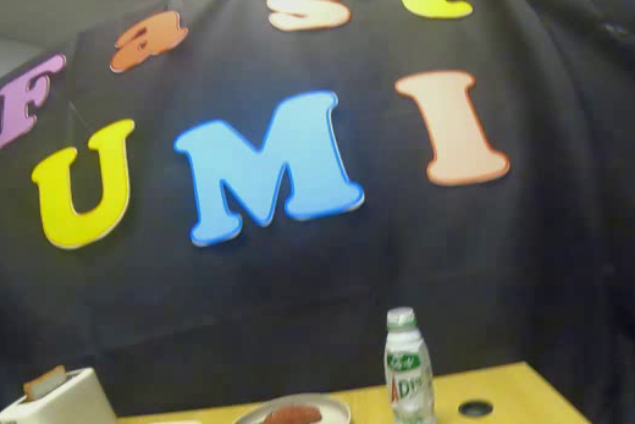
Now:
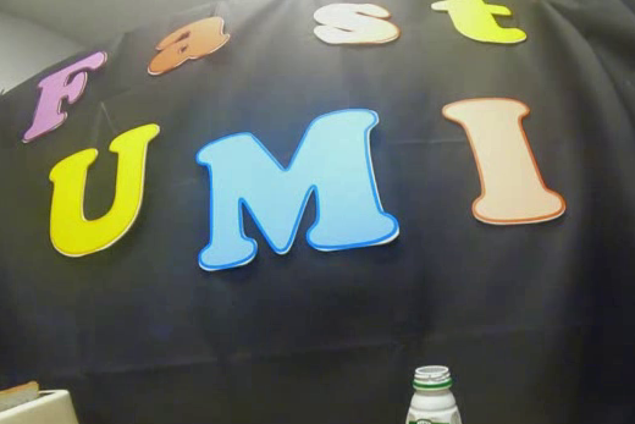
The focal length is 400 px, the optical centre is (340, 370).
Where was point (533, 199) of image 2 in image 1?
[480, 160]
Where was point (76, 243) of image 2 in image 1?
[72, 236]
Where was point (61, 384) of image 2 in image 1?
[83, 363]
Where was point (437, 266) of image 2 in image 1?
[401, 224]
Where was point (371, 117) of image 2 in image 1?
[331, 97]
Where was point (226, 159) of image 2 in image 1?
[202, 146]
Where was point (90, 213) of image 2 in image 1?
[81, 207]
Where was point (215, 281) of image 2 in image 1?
[208, 255]
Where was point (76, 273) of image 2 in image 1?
[76, 262]
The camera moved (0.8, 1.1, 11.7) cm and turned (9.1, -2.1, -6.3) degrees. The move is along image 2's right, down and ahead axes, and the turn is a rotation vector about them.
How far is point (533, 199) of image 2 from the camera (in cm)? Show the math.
Same point in image 1: (480, 160)
Lens distortion: too large to triangulate
Estimated depth ≈ 55.5 cm
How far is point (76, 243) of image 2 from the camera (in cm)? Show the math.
Same point in image 1: (72, 236)
Lens distortion: too large to triangulate
Estimated depth ≈ 67.2 cm
